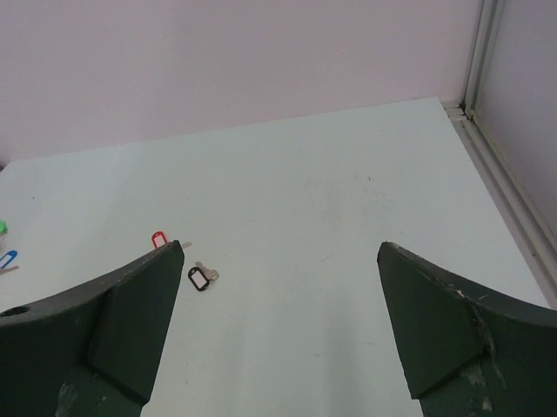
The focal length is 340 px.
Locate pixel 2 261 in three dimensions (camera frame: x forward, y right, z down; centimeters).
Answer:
(63.1, -52.6, 9.6)

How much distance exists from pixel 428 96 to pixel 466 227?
349mm

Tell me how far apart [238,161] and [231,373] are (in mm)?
413

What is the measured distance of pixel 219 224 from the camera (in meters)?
0.583

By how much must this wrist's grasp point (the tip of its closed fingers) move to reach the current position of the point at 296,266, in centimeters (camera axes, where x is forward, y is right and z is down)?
(34.3, 2.1, 6.3)

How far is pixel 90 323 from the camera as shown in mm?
80

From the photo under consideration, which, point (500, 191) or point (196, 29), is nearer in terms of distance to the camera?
point (500, 191)

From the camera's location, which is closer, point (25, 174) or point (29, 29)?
point (29, 29)

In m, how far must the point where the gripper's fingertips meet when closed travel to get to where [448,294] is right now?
0.076

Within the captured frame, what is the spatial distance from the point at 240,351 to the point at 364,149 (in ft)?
1.365

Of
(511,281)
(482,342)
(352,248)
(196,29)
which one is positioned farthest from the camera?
(196,29)

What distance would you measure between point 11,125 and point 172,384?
786 millimetres

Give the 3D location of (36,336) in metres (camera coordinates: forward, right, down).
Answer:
(0.062, -0.045, 0.023)

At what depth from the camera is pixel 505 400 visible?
0.069 meters

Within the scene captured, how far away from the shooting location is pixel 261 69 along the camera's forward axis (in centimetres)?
68.4

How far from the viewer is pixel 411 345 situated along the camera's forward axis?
113mm

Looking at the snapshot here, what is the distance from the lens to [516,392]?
65mm

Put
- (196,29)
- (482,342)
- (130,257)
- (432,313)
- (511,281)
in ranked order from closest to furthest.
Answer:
(482,342) → (432,313) → (511,281) → (130,257) → (196,29)

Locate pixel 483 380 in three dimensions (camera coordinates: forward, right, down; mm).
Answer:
(73, 44, 37)

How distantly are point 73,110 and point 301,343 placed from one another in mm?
739

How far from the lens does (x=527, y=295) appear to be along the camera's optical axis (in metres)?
0.397

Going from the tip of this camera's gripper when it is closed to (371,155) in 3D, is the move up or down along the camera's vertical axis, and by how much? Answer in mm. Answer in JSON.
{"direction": "up", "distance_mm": 120}

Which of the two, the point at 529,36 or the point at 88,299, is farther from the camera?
the point at 529,36

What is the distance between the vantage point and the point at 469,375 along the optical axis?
7.8 centimetres

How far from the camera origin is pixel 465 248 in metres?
0.456

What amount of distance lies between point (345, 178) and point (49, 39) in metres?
0.641

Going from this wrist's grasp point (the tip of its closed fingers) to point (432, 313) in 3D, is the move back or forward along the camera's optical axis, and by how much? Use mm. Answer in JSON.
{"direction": "back", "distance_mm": 52}
